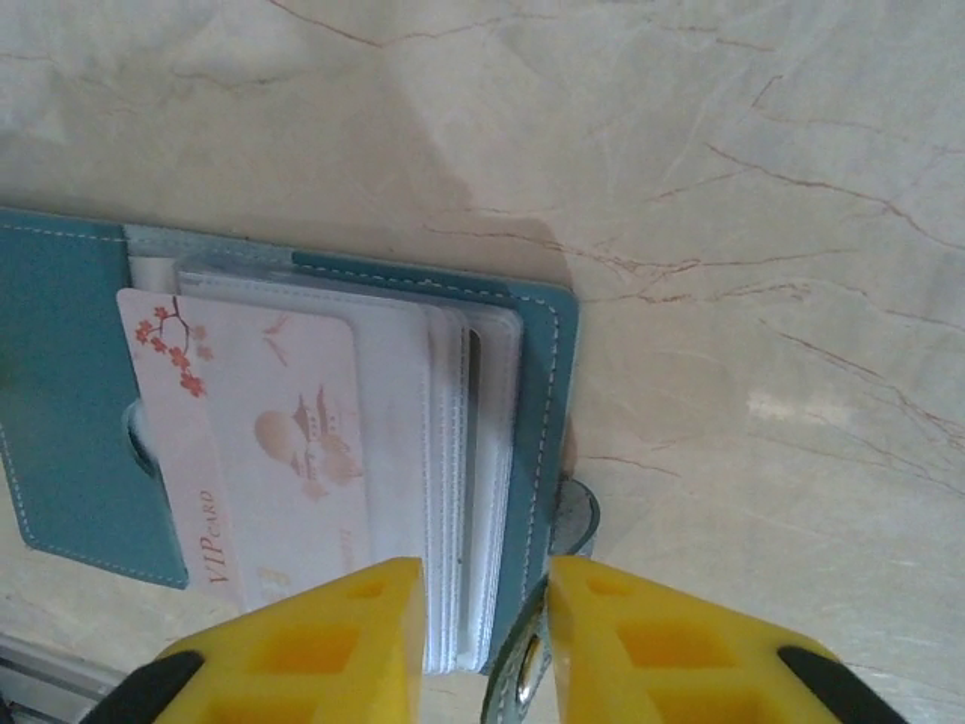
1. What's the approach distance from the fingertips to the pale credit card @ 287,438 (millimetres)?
The pale credit card @ 287,438 is 37 millimetres ahead.
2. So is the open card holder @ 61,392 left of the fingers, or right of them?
The answer is left.
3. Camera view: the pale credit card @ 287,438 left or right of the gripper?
That's left.
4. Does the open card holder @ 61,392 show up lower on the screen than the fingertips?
No.
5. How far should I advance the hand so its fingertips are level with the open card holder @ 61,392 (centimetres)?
The open card holder @ 61,392 is 6.7 centimetres ahead.
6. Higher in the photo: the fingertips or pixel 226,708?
In the photo, the fingertips appear higher than pixel 226,708.
